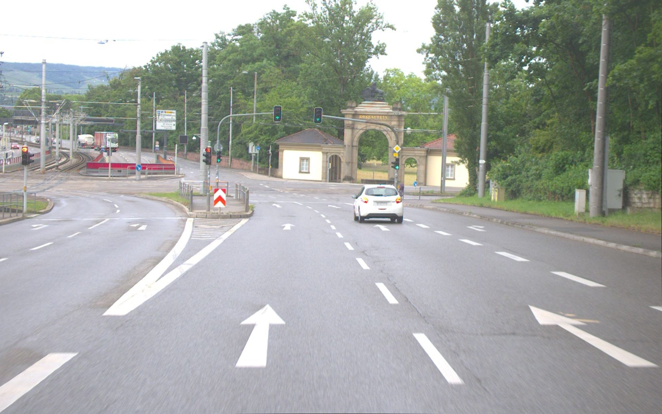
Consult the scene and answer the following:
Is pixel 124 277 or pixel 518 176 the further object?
pixel 518 176

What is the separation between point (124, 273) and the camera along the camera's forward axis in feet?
61.4

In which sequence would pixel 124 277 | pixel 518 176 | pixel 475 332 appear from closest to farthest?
1. pixel 475 332
2. pixel 124 277
3. pixel 518 176

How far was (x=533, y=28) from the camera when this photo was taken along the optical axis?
58.4 meters

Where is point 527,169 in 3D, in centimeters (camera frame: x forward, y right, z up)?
(6809, 1141, 193)

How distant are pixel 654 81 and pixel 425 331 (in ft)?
123

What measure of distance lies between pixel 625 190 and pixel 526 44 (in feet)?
74.9

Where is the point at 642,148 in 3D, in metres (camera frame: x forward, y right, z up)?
(49.04, 13.02, 2.25)

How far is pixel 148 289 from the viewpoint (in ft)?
52.4

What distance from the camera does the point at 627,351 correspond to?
34.2 feet

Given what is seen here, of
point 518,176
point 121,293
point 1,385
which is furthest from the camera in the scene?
point 518,176

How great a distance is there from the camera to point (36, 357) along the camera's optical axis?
9.98 metres

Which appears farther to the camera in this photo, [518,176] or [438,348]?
[518,176]

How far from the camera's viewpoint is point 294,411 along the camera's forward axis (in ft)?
25.3

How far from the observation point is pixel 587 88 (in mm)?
60447

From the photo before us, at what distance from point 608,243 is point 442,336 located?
58.2ft

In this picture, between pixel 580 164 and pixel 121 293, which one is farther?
pixel 580 164

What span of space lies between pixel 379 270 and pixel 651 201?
25.6 metres

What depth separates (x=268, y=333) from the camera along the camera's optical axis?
37.6ft

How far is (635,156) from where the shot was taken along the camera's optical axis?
48.9 meters

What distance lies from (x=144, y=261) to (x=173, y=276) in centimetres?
353

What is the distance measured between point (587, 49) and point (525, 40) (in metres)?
5.93

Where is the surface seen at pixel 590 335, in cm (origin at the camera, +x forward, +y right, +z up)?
(1164, 258, -129)
